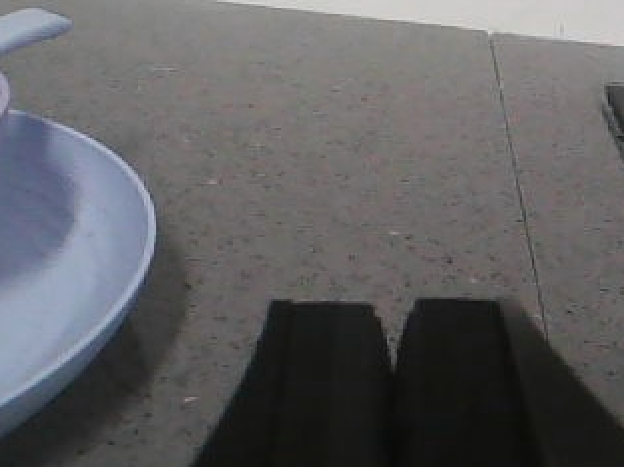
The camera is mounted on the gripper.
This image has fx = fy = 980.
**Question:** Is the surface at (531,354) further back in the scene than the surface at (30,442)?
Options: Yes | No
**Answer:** No

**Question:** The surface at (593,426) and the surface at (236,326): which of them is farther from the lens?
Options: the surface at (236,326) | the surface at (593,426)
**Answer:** the surface at (236,326)

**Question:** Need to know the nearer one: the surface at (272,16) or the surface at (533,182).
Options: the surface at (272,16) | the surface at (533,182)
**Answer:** the surface at (533,182)

